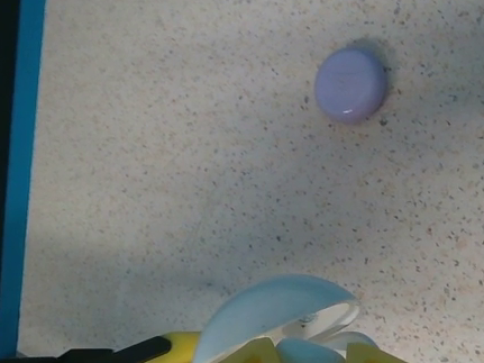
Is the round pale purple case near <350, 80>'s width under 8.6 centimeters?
Yes.
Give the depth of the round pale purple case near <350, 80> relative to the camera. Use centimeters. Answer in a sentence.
In this image, the depth of the round pale purple case near <350, 80> is roughly 28 centimeters.
